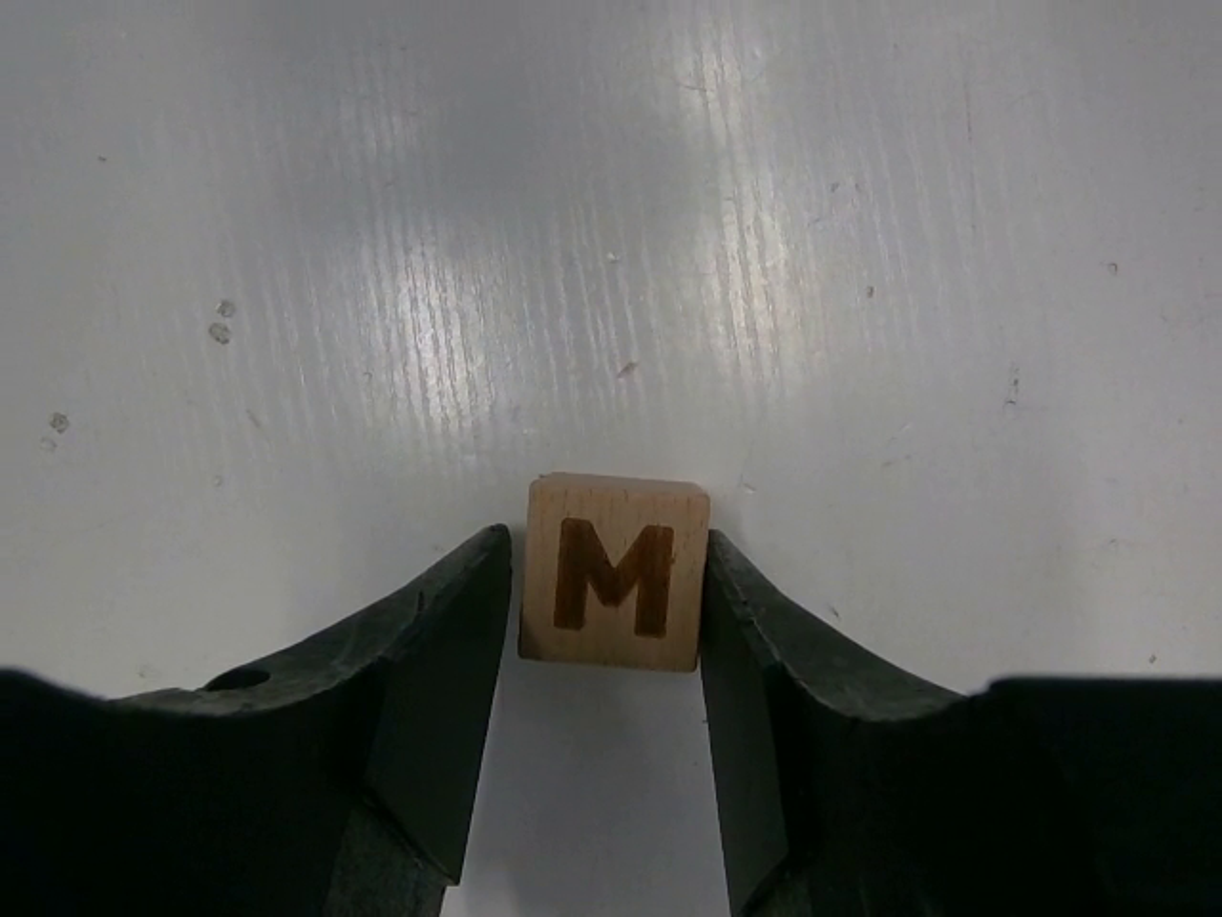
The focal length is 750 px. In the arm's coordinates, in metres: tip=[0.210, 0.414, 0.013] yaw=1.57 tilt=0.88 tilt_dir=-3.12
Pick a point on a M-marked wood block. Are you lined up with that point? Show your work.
M-marked wood block: pixel (615, 570)
Where the gripper would land, going straight down: (600, 547)
Offset right in the image ≈ 0.004 m
Offset up in the image ≈ -0.001 m
Image right, in the arm's axes = (cos(yaw), sin(yaw)) = (cos(1.57), sin(1.57)) = (0.001, 1.000)
Image up, in the arm's axes = (-sin(yaw), cos(yaw)) = (-1.000, 0.001)
Move = offset right × image right + offset up × image up = 0.004 × (0.001, 1.000) + (-0.001) × (-1.000, 0.001) = (0.001, 0.004) m
New position = tip + move = (0.210, 0.414) + (0.001, 0.004) = (0.211, 0.418) m
Distance to move = √(0.001² + 0.004²) = 0.004 m
Lined up (within 0.02 m)? 0.004 < 0.02, so yes
